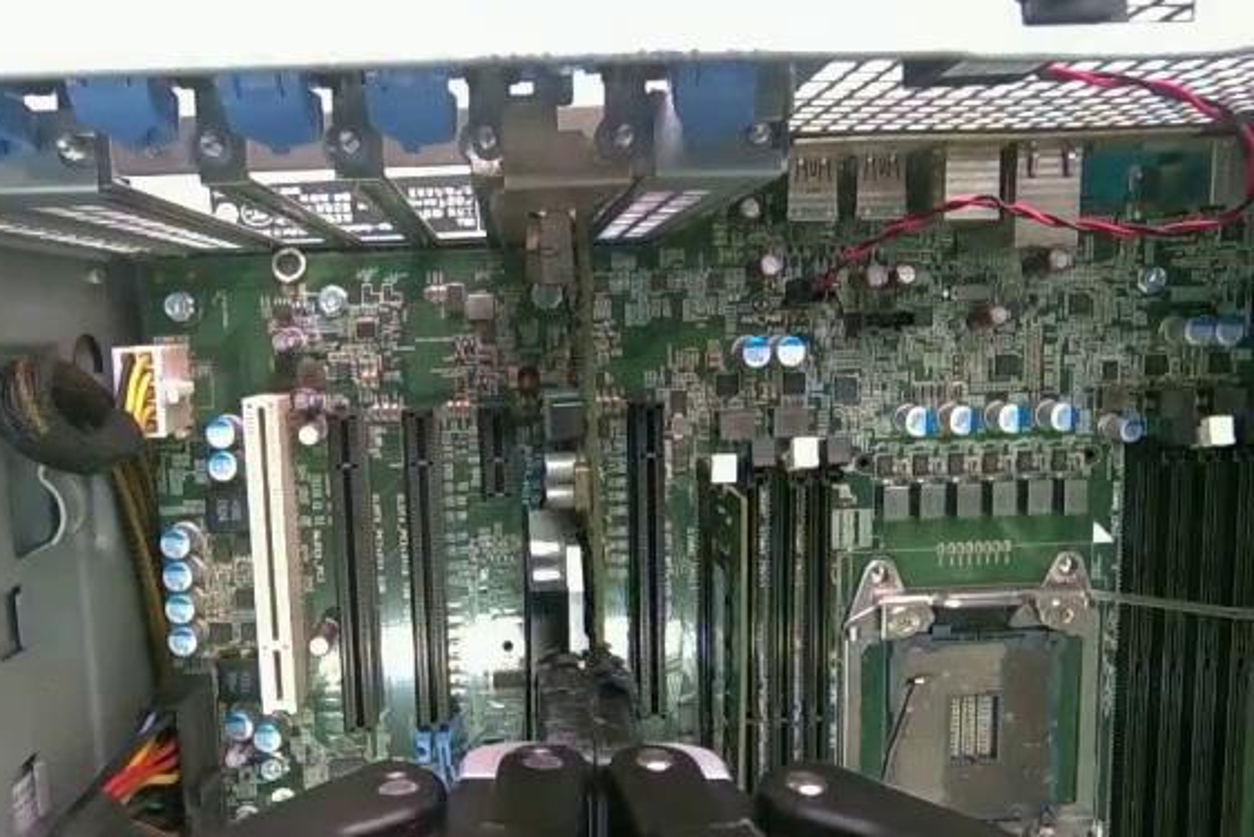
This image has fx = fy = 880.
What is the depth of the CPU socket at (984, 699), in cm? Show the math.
Real size ≈ 7.6 cm
Edge pixels: (844, 698), (1097, 701)
Size in pixels = √((1097 − 844)² + (701 − 698)²) = 253 px
Distance from the camera = focal length × real size / size in pixels = 880 × 7.6 / 253 = 26.4 cm
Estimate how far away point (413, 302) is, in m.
0.240
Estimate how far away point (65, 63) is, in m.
0.088
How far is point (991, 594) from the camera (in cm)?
24.8
